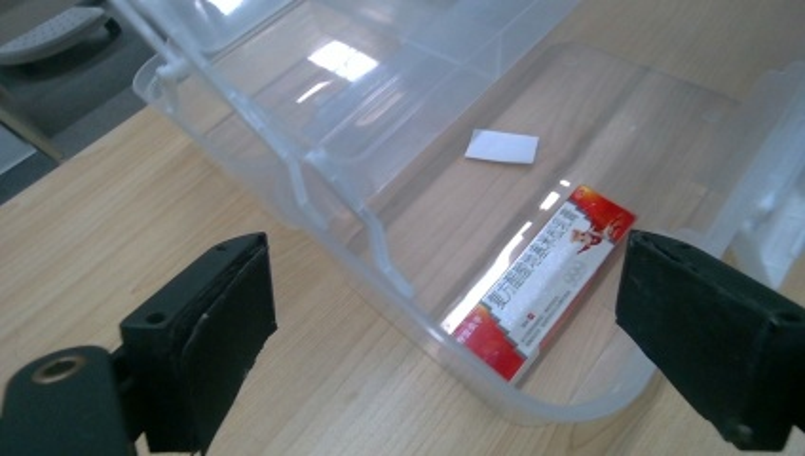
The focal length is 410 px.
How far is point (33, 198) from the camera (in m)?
0.371
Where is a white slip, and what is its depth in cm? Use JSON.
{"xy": [502, 147], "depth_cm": 32.5}
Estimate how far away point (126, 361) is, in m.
0.062
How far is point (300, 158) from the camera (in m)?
0.353
